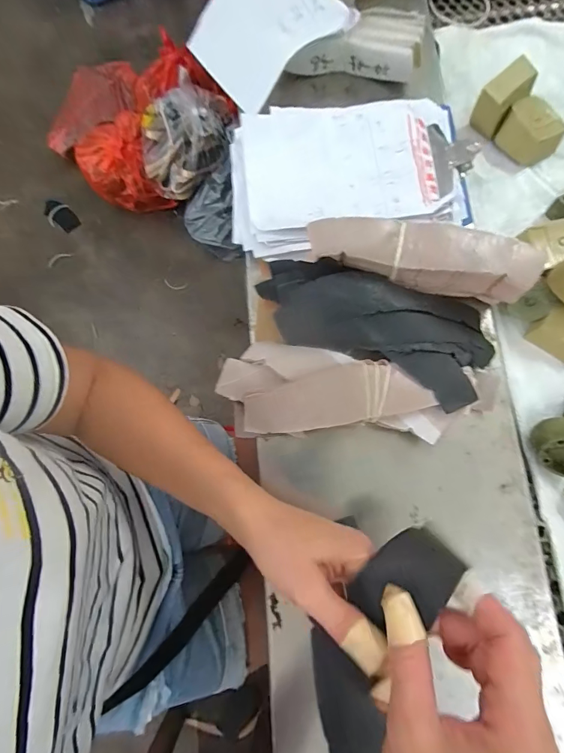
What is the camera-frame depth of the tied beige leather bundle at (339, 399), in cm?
31.7
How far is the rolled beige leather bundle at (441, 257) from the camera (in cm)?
32.0
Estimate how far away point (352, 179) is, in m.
0.360
